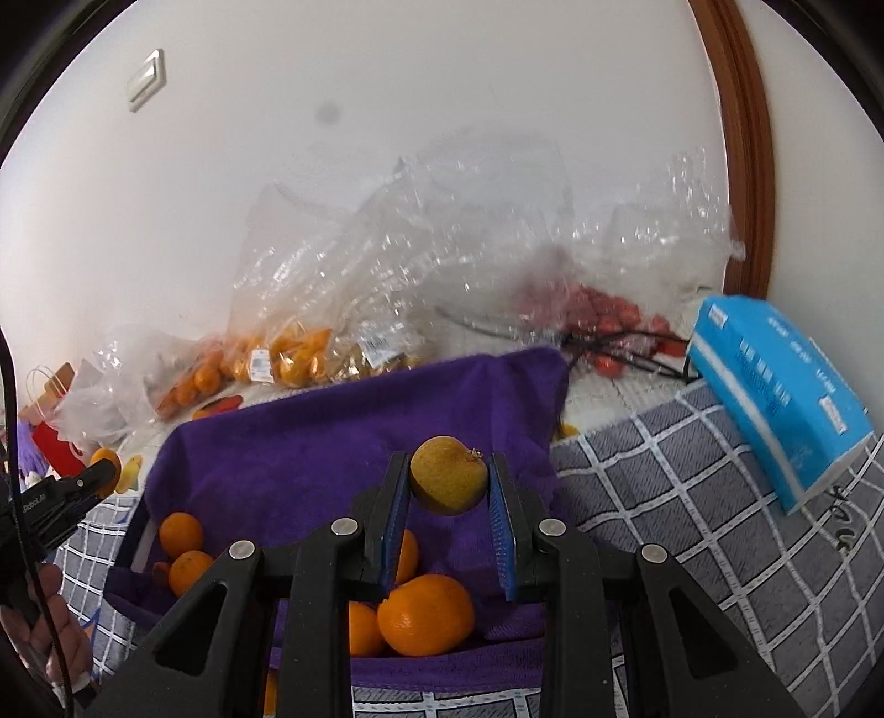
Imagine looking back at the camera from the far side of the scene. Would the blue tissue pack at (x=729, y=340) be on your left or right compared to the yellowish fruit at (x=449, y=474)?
left

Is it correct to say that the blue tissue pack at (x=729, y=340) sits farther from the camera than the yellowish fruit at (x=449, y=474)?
yes

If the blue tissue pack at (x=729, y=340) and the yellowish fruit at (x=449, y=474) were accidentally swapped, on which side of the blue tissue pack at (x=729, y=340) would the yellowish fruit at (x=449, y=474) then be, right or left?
right

